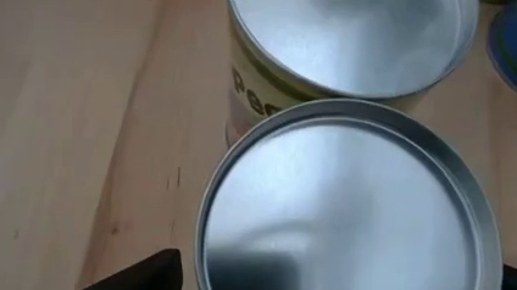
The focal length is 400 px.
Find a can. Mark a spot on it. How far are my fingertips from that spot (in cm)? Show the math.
Where the fingertips would meet: pixel (328, 274), depth: about 11.0 cm
Can: pixel (335, 38), depth: about 9.9 cm
Forward = object depth - fingertip depth = 9.9 - 11.0 = -1.1 cm
Right of the fingertips: about 0.1 cm
Down from the fingertips: about -6.1 cm
Straight-line distance = sqrt(forward^2 + right^2 + down^2) = sqrt((-1.1)^2 + 0.1^2 + (-6.1)^2) = 6.2 cm
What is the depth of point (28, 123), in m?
0.18
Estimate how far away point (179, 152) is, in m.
0.18
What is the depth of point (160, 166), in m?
0.18
